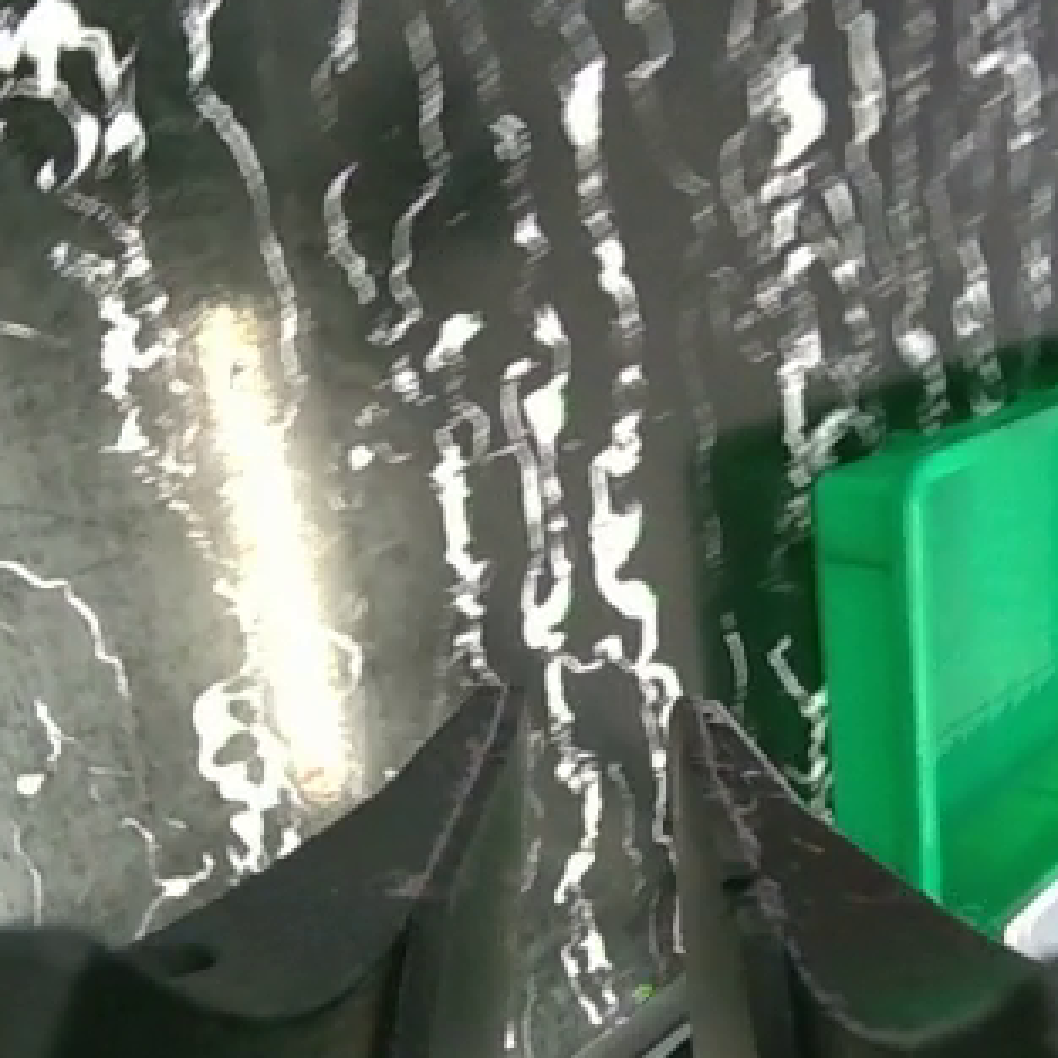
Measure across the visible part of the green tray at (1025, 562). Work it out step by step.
Physical size ~ 25.0 cm
Edge pixels: (1029, 400), (1029, 900)
Size in the image = 900 - 400 = 500 px
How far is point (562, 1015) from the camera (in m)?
0.52
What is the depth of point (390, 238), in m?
0.42
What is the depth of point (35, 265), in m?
0.34
